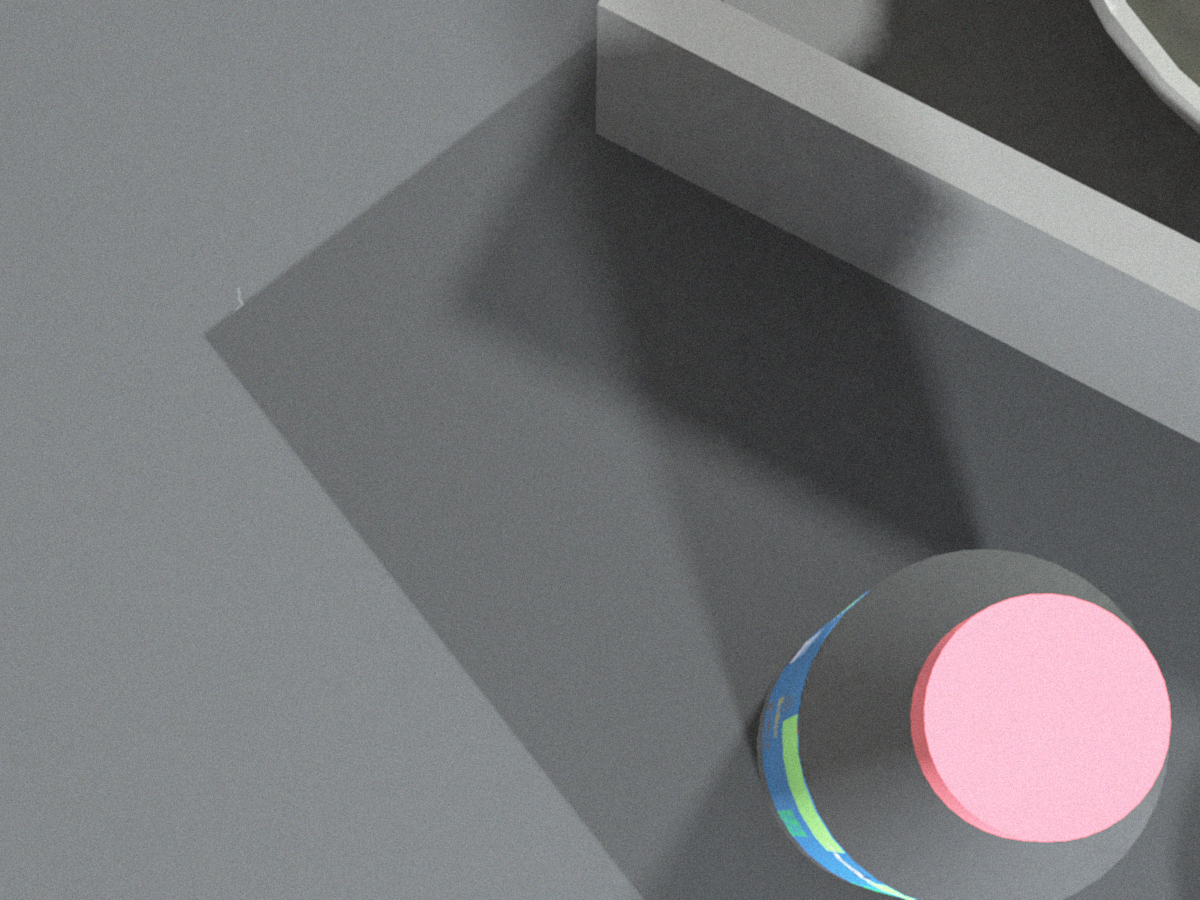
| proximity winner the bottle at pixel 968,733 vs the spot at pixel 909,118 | the bottle at pixel 968,733 |
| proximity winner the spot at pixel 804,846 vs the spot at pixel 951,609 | the spot at pixel 951,609 |
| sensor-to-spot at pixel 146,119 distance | 46.8 cm |
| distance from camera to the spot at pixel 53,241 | 46.4 cm |
